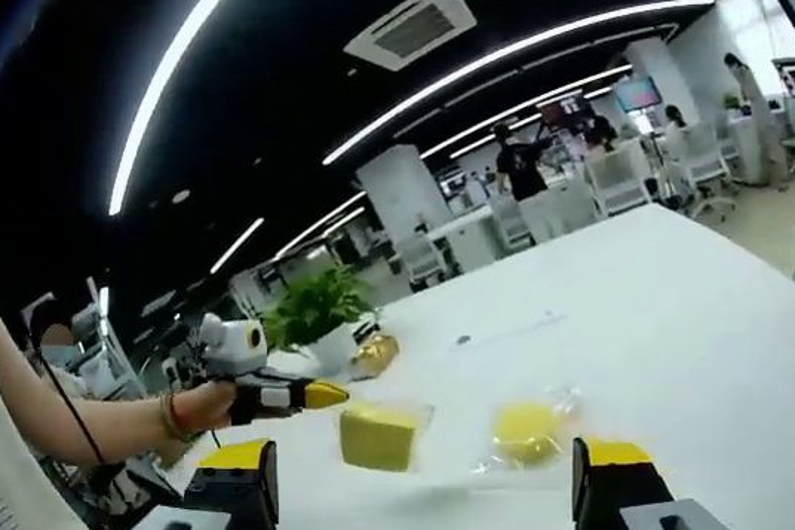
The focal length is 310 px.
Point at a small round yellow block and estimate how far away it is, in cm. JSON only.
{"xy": [525, 426], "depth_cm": 34.9}
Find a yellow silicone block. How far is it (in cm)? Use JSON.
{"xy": [377, 437], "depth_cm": 32.9}
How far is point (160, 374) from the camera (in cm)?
397.2
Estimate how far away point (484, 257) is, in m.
3.40
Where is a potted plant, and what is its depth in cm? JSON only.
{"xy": [318, 311], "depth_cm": 92.1}
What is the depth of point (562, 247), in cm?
100.9
